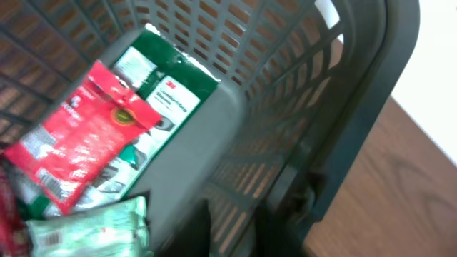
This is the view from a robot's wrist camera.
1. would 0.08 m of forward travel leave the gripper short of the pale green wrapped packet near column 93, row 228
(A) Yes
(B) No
(A) Yes
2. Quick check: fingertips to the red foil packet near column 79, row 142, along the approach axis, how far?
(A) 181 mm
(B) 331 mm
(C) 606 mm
(A) 181 mm
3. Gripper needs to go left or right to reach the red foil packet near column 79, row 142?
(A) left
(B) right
(A) left
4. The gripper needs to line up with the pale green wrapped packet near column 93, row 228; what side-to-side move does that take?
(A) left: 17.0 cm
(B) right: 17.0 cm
(A) left: 17.0 cm
